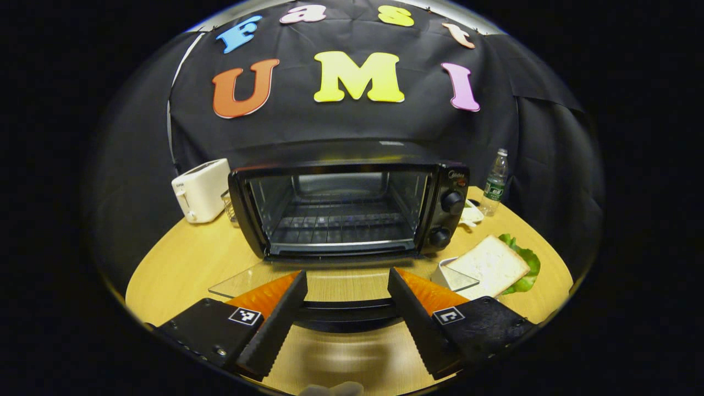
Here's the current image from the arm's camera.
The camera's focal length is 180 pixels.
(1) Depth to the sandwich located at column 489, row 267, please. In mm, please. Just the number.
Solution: 170
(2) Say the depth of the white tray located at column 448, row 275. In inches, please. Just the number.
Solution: 7.9
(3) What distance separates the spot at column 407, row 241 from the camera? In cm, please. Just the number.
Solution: 28.2
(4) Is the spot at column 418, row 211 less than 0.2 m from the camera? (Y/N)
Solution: N
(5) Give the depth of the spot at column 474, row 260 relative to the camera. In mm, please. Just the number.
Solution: 193
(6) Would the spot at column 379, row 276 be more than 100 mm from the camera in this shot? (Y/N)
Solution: Y
